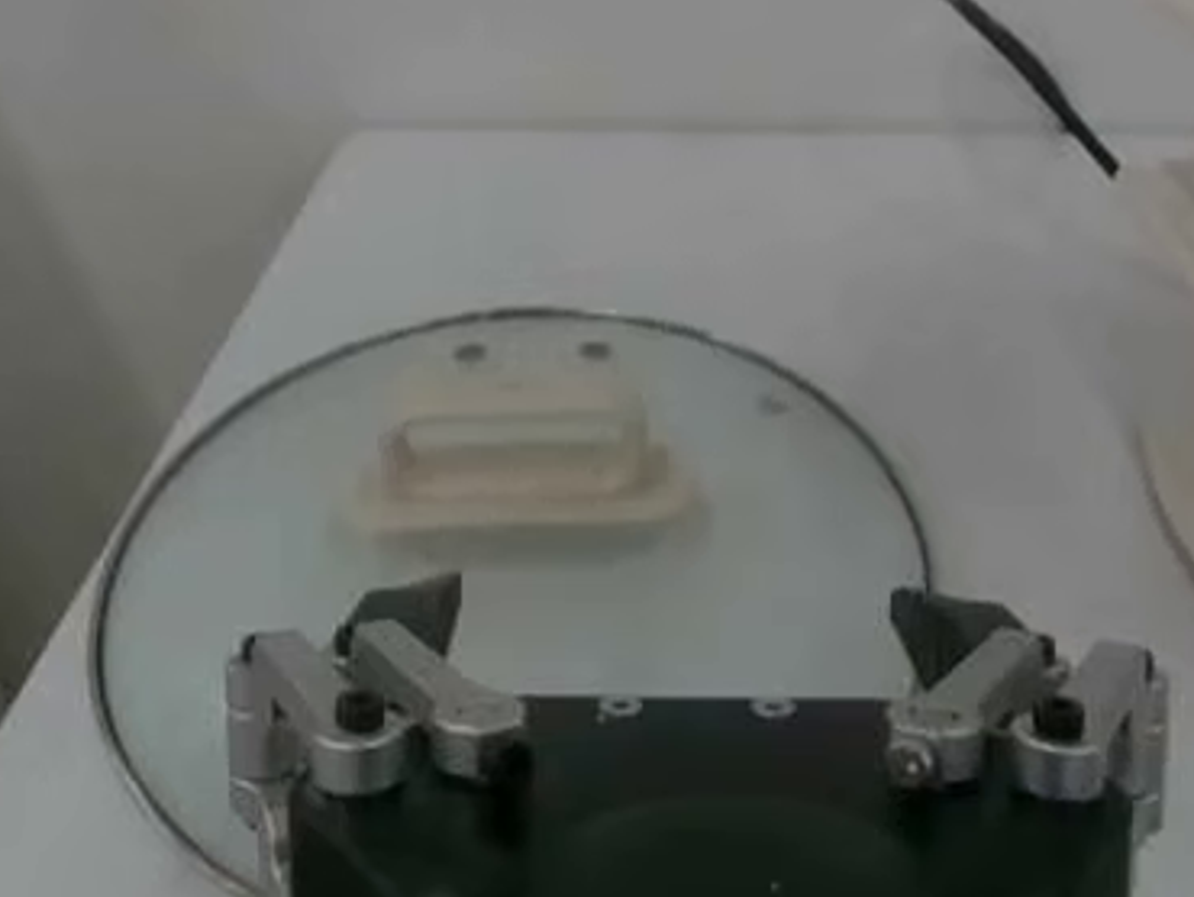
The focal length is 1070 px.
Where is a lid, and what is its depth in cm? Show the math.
Position in the image: (524, 498)
Edge pixels: (95, 674), (872, 445)
Apparent size = sqrt((872 - 95)^2 + (674 - 445)^2) = 810 px
Real size ≈ 28.4 cm
Depth = focal length * real size / apparent size = 1070 * 28.4 / 810 = 37.5 cm
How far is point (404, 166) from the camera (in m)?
0.613
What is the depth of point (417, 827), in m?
0.134
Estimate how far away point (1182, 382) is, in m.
0.386
